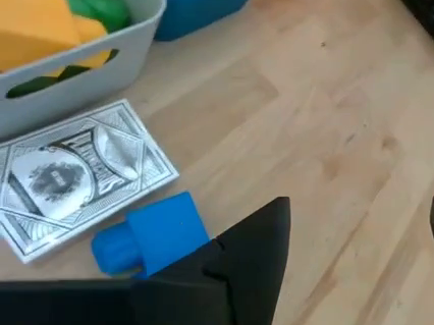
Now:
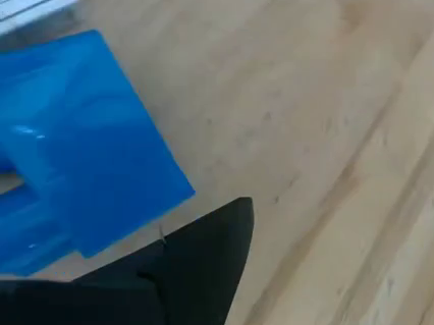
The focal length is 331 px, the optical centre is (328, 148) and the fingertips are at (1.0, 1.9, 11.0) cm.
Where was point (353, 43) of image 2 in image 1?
[333, 184]
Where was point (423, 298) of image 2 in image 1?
out of view
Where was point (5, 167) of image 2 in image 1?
[138, 261]
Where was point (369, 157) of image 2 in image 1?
[344, 264]
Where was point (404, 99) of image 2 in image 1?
[371, 223]
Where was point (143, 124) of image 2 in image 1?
[202, 236]
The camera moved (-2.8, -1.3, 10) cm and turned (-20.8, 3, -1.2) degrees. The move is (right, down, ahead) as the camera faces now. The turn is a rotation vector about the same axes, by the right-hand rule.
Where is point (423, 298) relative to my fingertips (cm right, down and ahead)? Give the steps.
Match in image 1: out of view, so can't triangulate
Depth by eye ~ 23.0 cm
Right of the camera = (x - centre x) * depth / focal length = (423 - 328) * 23.0 / 331 = 6.6 cm
Down from the camera = (y - centre y) * depth / focal length = (298 - 148) * 23.0 / 331 = 10.4 cm
Offset = (right, down, depth) - fingertips = (6.6, 10.4, 23.0) - (1.0, 1.9, 11.0) = (5.6, 8.5, 12.0) cm
Between the fingers? no
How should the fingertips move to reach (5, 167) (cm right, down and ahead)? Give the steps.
Match in image 1: (138, 261)
Lens distortion: small
Corrected for the turn = (138, 261) rotated by (20.8, -3, 1.2) degrees = (124, 134)
Parallax in x = 124 - 5 = 119 px
Pixels from centre = 124 - 328 = -204 px
Depth = (focal length * move right - pixels from centre * move ahead) / parallax = (331 * (-2.8) - (-204) * 10) / 119 = (-926.8 - (-2040)) / 119 = 1113.2 / 119 = 9.4 cm
Right of the camera = (x - centre x) * depth / focal length = (5 - 328) * 9.4 / 331 = -9.2 cm
Down from the camera = (y - centre y) * depth / focal length = (167 - 148) * 9.4 / 331 = 0.5 cm
Offset = (right, down, depth) - fingertips = (-9.2, 0.5, 9.4) - (1.0, 1.9, 11.0) = (-10.2, -1.4, -1.6) cm
Between the fingers? no
